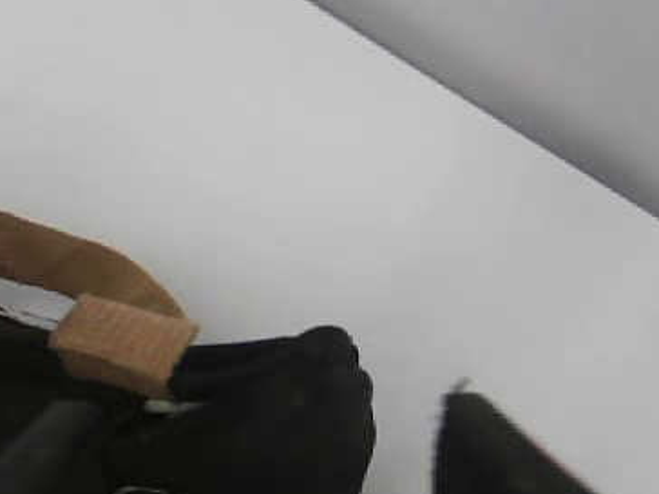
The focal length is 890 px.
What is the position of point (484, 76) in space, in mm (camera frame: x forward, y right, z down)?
(431, 73, -80)

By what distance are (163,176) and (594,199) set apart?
194mm

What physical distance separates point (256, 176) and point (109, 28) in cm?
10.1

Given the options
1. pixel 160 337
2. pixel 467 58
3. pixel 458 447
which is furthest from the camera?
pixel 467 58

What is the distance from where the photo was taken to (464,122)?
1.369 feet

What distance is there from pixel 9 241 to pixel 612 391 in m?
0.254

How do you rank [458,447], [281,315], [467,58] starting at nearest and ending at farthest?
[458,447] < [281,315] < [467,58]

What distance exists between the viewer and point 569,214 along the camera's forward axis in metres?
0.408

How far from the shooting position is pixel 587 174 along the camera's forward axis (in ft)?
1.365

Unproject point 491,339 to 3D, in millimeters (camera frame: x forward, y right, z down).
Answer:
(389, 70, 40)

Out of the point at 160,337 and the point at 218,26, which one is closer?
the point at 160,337

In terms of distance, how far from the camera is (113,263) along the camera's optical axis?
298mm

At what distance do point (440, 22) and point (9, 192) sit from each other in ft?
0.690

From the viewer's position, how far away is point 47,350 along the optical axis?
0.182 m

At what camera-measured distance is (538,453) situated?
10.1 centimetres

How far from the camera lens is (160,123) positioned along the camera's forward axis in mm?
403

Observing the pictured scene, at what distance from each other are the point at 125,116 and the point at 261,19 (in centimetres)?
8.1

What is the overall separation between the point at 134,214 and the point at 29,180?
4.9 centimetres

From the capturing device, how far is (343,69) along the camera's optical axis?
42.0 centimetres

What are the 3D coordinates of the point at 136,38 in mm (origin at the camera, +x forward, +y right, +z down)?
(416, -90, -97)

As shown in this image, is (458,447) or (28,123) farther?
(28,123)

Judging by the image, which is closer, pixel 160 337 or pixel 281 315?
pixel 160 337

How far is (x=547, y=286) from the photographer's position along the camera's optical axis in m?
0.397
